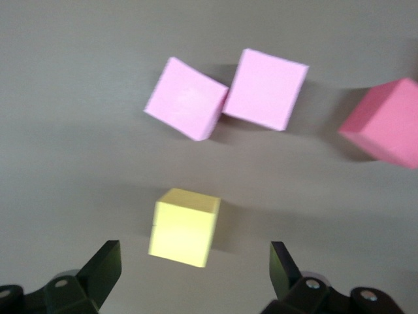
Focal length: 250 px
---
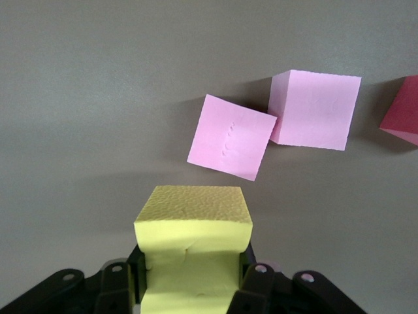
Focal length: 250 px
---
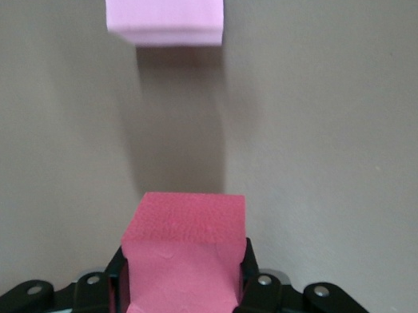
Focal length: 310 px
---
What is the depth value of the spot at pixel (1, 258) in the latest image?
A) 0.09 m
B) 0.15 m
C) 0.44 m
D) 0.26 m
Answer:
D) 0.26 m
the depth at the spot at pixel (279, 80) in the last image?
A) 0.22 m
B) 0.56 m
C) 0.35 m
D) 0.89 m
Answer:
A) 0.22 m
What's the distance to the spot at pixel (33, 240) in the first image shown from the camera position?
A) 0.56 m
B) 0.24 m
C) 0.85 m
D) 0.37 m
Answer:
D) 0.37 m
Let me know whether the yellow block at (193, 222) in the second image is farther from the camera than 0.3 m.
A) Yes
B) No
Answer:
B) No
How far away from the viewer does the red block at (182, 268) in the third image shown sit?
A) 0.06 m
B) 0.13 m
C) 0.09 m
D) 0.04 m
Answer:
B) 0.13 m
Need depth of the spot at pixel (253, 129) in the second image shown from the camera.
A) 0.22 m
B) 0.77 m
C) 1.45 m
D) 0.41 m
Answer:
A) 0.22 m
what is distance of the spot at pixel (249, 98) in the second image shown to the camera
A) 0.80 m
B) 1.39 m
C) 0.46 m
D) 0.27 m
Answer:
D) 0.27 m
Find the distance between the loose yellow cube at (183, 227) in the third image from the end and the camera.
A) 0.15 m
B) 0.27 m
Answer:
B) 0.27 m
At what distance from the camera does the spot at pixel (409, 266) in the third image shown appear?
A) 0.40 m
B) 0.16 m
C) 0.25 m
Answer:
C) 0.25 m
